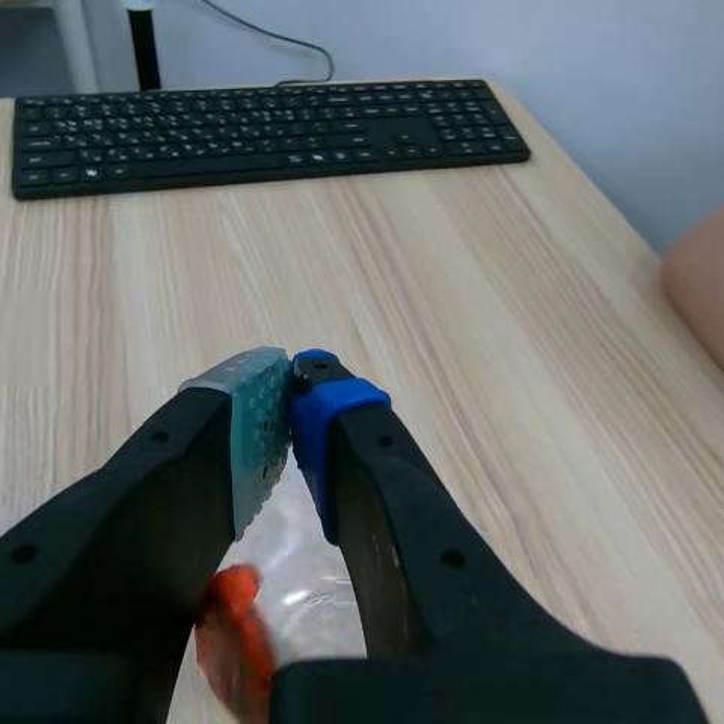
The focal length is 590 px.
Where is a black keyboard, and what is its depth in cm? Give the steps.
Location: (157, 139)
Opposite edges: (12, 149), (509, 121)
Size in pixels = √((509 − 12)² + (149 − 121)²) = 498 px
Actual size ≈ 40.4 cm
Distance from the camera = focal length × actual size ÷ size in pixels = 590 × 40.4 ÷ 498 = 47.9 cm
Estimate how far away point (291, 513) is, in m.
0.274
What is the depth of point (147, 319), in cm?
36.0
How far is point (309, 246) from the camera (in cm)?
41.4
